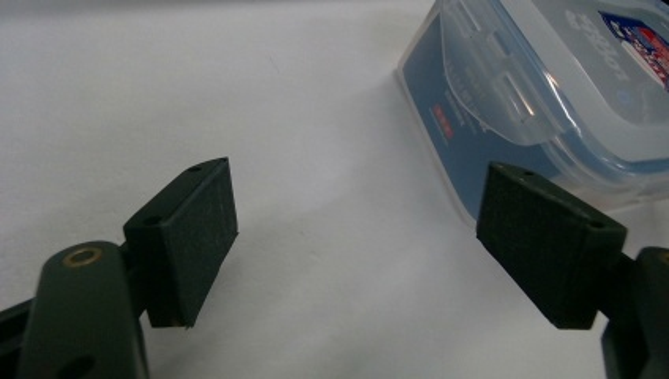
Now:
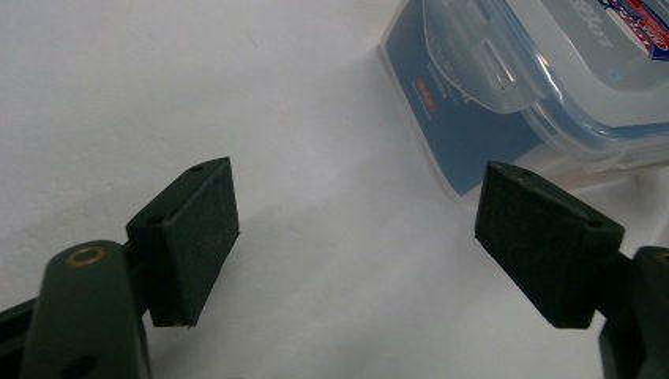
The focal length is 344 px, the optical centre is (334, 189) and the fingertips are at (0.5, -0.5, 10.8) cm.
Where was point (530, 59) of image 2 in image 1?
[549, 94]
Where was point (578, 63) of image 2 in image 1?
[596, 98]
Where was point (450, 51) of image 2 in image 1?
[469, 81]
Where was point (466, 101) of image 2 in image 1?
[484, 130]
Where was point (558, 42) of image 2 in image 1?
[575, 77]
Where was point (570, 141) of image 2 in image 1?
[588, 173]
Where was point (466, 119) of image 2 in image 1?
[483, 147]
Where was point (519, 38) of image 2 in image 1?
[538, 73]
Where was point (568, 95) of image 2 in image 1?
[587, 129]
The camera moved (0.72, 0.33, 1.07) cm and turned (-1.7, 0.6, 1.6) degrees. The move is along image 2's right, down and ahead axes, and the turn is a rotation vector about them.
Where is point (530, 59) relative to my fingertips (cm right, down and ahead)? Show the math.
In image 1: (549, 94)
Lens distortion: small
Corrected for the turn = (549, 94) rotated by (1.7, -0.6, -1.6) degrees = (543, 78)
Disparity in y = 78 - 59 = 19 px
Pixels from centre = 78 - 189 = -111 px
Depth = (focal length * move down - pixels from centre * move ahead) / disparity = (344 * 0.33 - (-111) * 1.07) / 19 = (113.52 - (-118.77)) / 19 = 232.29 / 19 = 12.2 cm
Right of the camera = (x - centre x) * depth / focal length = (530 - 334) * 12.2 / 344 = 7.0 cm
Down from the camera = (y - centre y) * depth / focal length = (59 - 189) * 12.2 / 344 = -4.6 cm
From the fingertips = (right, down, depth) - fingertips = (7.0, -4.6, 12.2) - (0.5, -0.5, 10.8) = (6.5, -4.1, 1.4) cm
Between the fingers? no
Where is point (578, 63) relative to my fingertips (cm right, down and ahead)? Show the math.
In image 1: (596, 98)
Lens distortion: small
Corrected for the turn = (596, 98) rotated by (1.7, -0.6, -1.6) degrees = (590, 80)
Disparity in y = 80 - 63 = 17 px
Pixels from centre = 80 - 189 = -109 px
Depth = (focal length * move down - pixels from centre * move ahead) / disparity = (344 * 0.33 - (-109) * 1.07) / 17 = (113.52 - (-116.63)) / 17 = 230.15 / 17 = 13.5 cm
Right of the camera ≈ 9.7 cm
Down from the camera ≈ -5.0 cm
From the fingertips = (right, down, depth) - fingertips = (9.7, -5.0, 13.5) - (0.5, -0.5, 10.8) = (9.2, -4.5, 2.7) cm
Between the fingers? no
